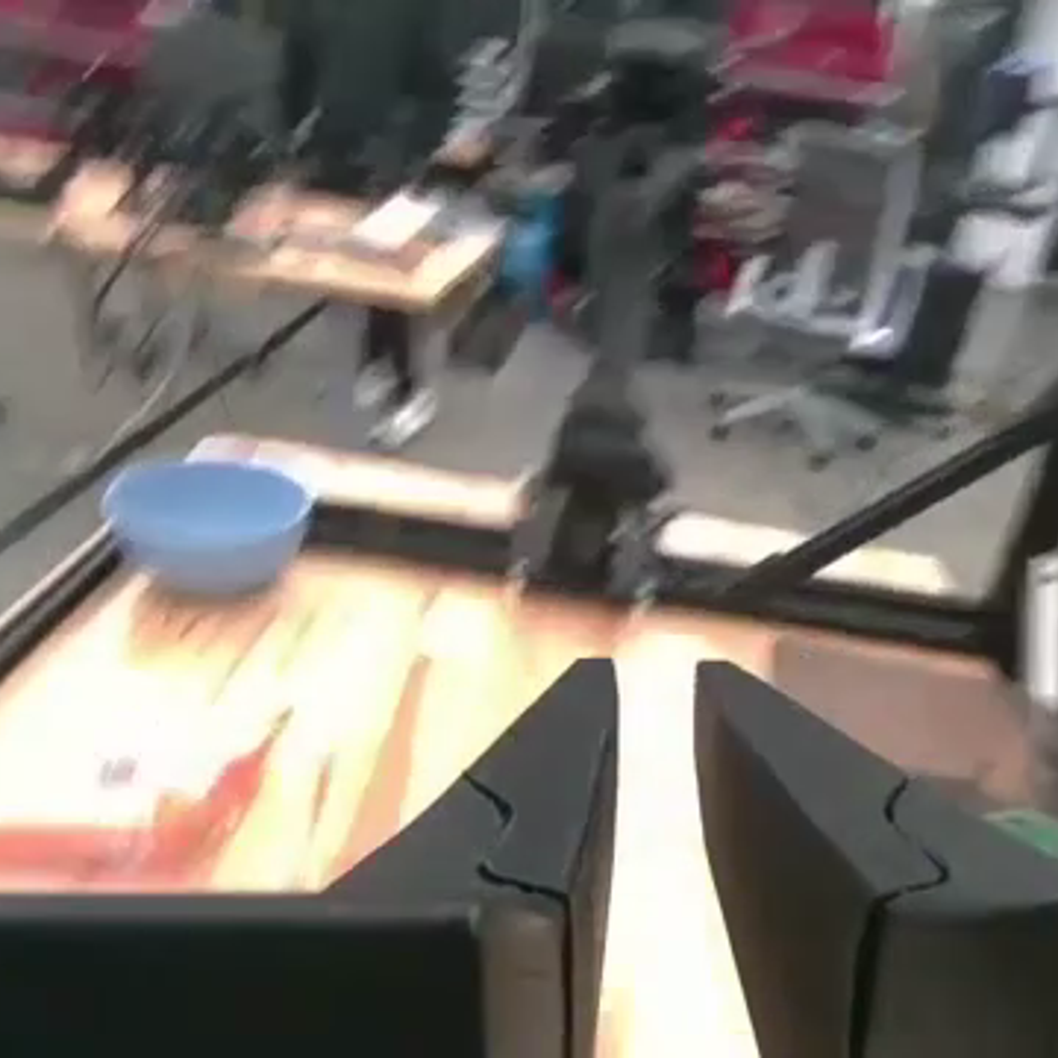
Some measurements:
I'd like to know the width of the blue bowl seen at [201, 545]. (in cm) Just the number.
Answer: 12.9
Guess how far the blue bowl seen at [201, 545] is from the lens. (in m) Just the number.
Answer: 0.660
